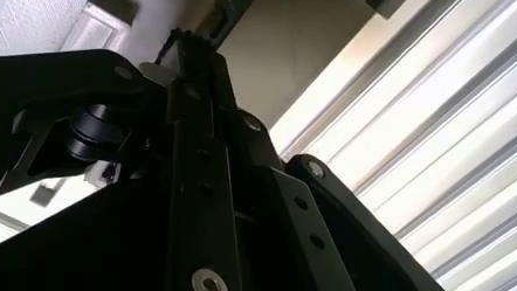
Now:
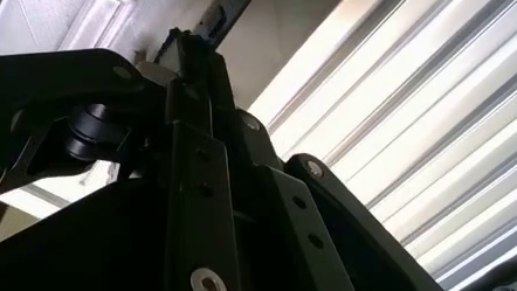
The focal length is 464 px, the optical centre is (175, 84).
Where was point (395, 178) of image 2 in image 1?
[418, 215]
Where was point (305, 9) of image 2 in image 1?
[324, 36]
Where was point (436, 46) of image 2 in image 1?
[469, 74]
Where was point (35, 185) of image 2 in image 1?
[22, 221]
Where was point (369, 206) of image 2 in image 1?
hidden
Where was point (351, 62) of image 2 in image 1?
[373, 92]
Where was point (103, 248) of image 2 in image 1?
on the gripper
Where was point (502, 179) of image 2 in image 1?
out of view
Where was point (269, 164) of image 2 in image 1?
on the gripper
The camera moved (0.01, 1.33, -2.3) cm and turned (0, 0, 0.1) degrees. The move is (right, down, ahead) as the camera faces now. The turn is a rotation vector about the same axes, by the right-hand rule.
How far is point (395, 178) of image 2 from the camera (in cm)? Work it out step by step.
Match in image 1: (418, 215)
Lens distortion: small
Without the rotation = (418, 215) rotated by (0, 0, -0.1) degrees = (418, 215)
Parallax in y = 215 - 178 = 37 px
Pixels from centre = 215 - 84 = 131 px
Depth = (focal length * move down - pixels from centre * move ahead) / parallax = (464 * 1.33 - 131 * (-2.3)) / 37 = (617.12 - (-301.3)) / 37 = 918.42 / 37 = 24.8 cm
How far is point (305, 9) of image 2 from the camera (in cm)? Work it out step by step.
Match in image 1: (324, 36)
Lens distortion: small
Without the rotation = (324, 36) rotated by (0, 0, -0.1) degrees = (324, 36)
Parallax in y = 36 - 9 = 27 px
Pixels from centre = 36 - 84 = -48 px
Depth = (focal length * move down - pixels from centre * move ahead) / parallax = (464 * 1.33 - (-48) * (-2.3)) / 27 = (617.12 - 110.4) / 27 = 506.72 / 27 = 18.8 cm
